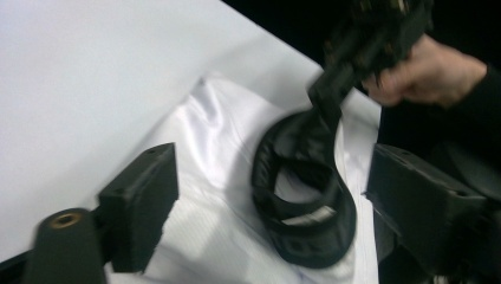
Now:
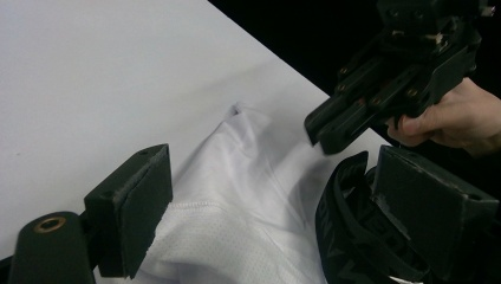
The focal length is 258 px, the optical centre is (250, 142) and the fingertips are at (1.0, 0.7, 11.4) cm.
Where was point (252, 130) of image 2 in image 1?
[216, 99]
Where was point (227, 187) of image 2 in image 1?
[187, 158]
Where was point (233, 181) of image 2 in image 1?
[193, 151]
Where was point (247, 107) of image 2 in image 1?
[214, 76]
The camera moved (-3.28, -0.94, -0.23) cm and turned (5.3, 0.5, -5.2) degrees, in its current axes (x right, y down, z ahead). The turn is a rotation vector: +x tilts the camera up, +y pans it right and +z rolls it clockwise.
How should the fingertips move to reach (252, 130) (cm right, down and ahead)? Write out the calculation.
In image 1: (216, 99)
Lens distortion: small
Without the rotation = (216, 99) rotated by (-5.3, -0.5, 5.2) degrees = (217, 120)
Parallax in x = 217 - 252 = -35 px
Pixels from centre = 217 - 250 = -33 px
Depth = (focal length * move right - pixels from centre * move ahead) / parallax = (258 * (-3.28) - (-33) * (-0.23)) / (-35) = (-846.24 - 7.59) / (-35) = -853.83 / (-35) = 24.4 cm
Right of the camera = (x - centre x) * depth / focal length = (252 - 250) * 24.4 / 258 = 0.2 cm
Down from the camera = (y - centre y) * depth / focal length = (130 - 142) * 24.4 / 258 = -1.1 cm
Offset = (right, down, depth) - fingertips = (0.2, -1.1, 24.4) - (1.0, 0.7, 11.4) = (-0.8, -1.8, 13.0) cm
Would closing now pinch that exact spot? no
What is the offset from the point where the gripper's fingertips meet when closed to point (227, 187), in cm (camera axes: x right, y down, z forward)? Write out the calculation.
In image 1: (187, 158)
Lens distortion: small
Without the rotation = (187, 158) rotated by (-5.3, -0.5, 5.2) degrees = (182, 176)
Parallax in x = 182 - 227 = -45 px
Pixels from centre = 182 - 250 = -68 px
Depth = (focal length * move right - pixels from centre * move ahead) / parallax = (258 * (-3.28) - (-68) * (-0.23)) / (-45) = (-846.24 - 15.64) / (-45) = -861.88 / (-45) = 19.2 cm
Right of the camera = (x - centre x) * depth / focal length = (227 - 250) * 19.2 / 258 = -1.7 cm
Down from the camera = (y - centre y) * depth / focal length = (187 - 142) * 19.2 / 258 = 3.3 cm
Offset = (right, down, depth) - fingertips = (-1.7, 3.3, 19.2) - (1.0, 0.7, 11.4) = (-2.7, 2.6, 7.8) cm
Would closing now pinch that exact spot? no
